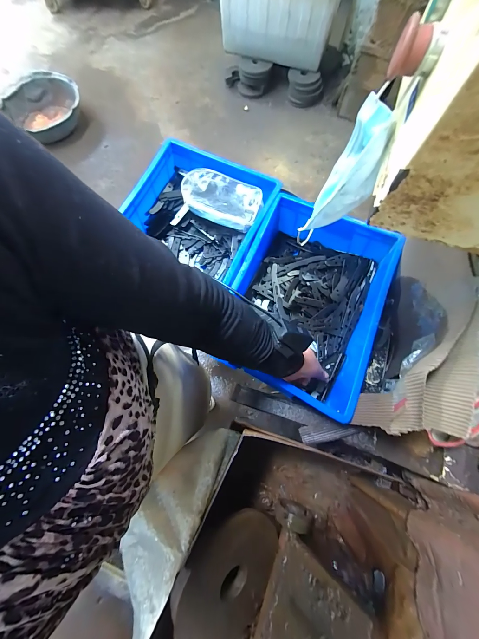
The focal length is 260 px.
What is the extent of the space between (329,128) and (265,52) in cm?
56.9

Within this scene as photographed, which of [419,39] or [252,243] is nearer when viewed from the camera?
[419,39]

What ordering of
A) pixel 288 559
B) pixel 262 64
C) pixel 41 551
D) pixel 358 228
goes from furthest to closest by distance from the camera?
pixel 262 64, pixel 358 228, pixel 288 559, pixel 41 551

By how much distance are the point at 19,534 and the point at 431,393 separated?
411 mm

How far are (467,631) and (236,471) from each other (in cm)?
38.0

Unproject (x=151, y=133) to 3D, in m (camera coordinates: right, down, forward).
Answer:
(-0.515, -1.086, 1.531)

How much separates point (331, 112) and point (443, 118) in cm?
198.1

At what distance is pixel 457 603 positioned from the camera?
0.237 metres

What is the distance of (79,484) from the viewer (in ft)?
0.561

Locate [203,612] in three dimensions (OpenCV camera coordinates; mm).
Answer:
(-53, 429, 383)

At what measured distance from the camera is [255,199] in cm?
64.8

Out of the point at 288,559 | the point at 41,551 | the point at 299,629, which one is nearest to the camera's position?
the point at 41,551

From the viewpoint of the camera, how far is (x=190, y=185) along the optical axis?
622 millimetres

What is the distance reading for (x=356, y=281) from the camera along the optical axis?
61.0 cm

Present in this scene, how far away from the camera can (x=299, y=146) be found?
1637 millimetres

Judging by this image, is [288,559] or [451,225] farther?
[288,559]

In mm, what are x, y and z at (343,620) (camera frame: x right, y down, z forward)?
(134, 388, 337)

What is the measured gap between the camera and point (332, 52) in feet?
5.197

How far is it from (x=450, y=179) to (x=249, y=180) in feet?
1.724

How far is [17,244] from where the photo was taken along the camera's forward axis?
0.388 feet

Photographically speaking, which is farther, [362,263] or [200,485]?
[362,263]

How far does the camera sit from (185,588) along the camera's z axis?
0.364 m

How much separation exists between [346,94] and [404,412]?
195.1 cm
